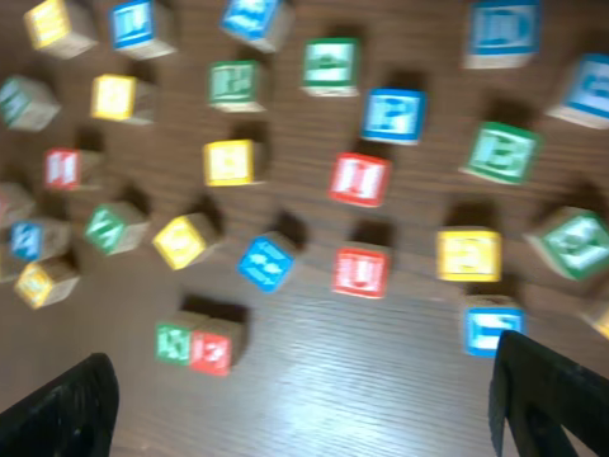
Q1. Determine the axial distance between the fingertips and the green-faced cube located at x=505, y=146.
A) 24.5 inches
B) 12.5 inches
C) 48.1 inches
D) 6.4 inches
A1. D

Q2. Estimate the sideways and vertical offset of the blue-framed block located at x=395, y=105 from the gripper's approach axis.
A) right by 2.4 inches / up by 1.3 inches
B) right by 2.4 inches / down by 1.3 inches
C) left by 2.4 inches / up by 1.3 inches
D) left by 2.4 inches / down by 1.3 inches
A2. A

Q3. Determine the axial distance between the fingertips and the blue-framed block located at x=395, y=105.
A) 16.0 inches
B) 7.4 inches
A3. B

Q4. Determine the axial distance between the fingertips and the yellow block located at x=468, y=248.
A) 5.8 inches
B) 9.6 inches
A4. A

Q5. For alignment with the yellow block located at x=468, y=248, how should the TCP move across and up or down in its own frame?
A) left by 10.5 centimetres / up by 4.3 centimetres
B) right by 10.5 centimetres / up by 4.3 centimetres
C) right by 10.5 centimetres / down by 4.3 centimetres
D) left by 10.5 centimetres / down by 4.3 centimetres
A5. C

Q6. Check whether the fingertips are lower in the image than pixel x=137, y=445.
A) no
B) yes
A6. A

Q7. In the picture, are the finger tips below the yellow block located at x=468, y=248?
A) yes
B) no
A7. A

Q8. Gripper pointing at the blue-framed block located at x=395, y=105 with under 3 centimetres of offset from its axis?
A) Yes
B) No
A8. B

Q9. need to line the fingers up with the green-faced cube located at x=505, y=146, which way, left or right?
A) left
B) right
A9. B

